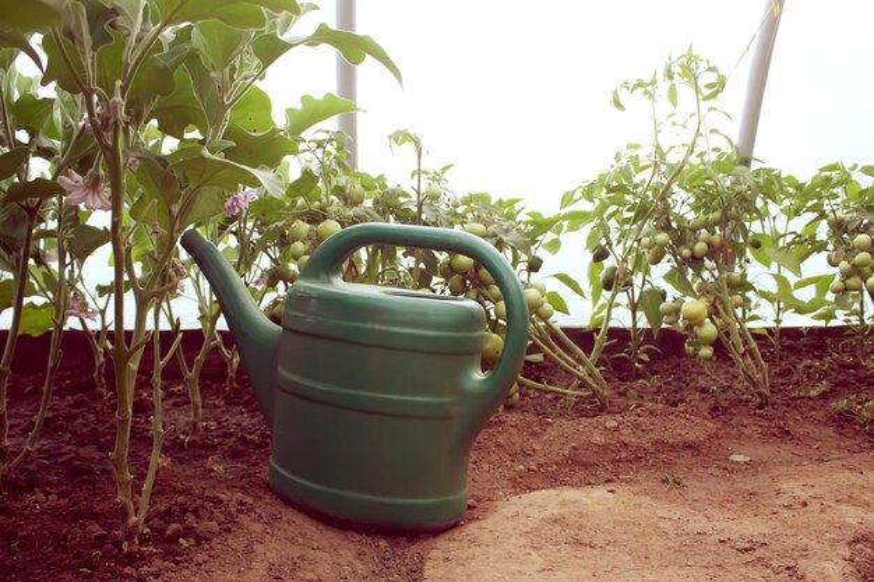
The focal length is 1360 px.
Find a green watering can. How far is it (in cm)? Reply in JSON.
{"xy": [372, 380], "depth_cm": 165.7}
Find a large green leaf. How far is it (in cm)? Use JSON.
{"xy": [351, 46], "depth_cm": 158.9}
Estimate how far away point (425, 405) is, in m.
1.670
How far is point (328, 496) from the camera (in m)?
1.689
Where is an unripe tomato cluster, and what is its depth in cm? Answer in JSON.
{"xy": [299, 249], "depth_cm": 191.9}
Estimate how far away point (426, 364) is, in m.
1.665
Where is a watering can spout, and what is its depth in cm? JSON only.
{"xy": [240, 318], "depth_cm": 178.9}
